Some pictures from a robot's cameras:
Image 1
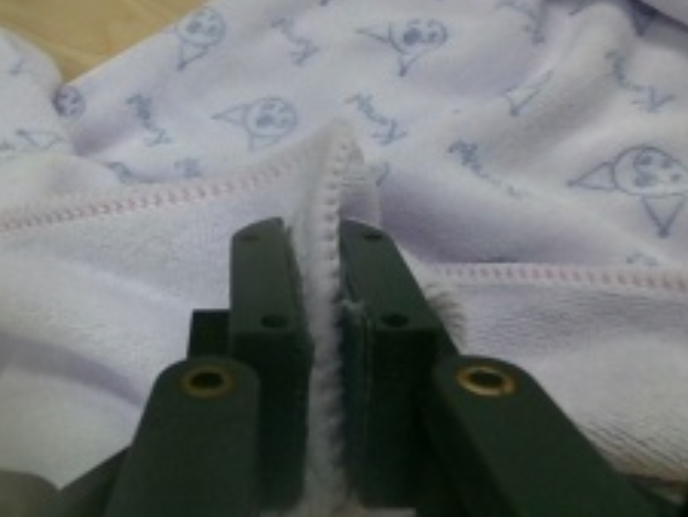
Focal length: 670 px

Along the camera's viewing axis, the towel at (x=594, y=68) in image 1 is 0.205m out.
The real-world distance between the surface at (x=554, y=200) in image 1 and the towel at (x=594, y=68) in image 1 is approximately 0.050m.
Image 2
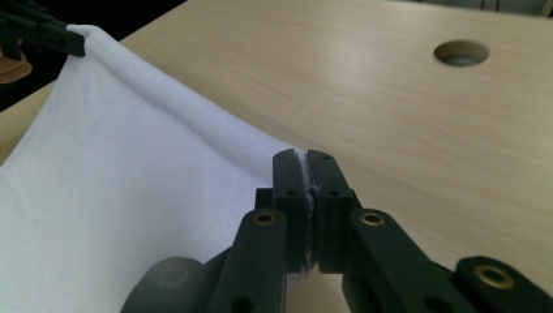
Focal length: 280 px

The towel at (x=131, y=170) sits 0.244m from the camera.
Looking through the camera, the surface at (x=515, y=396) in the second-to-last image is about 0.070m away.
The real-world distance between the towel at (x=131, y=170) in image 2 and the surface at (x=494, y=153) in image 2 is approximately 0.294m.
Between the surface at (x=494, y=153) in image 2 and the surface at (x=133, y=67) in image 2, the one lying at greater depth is the surface at (x=133, y=67) in image 2.
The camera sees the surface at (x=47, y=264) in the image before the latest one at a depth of 0.156m.
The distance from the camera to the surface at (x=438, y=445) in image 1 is 0.071m.
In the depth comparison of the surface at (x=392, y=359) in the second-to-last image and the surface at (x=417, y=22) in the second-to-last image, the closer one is the surface at (x=392, y=359) in the second-to-last image.
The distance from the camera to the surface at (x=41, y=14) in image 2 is 0.303m.
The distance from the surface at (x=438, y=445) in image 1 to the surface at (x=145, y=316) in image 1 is 0.094m.
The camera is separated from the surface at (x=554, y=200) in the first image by 0.182m.
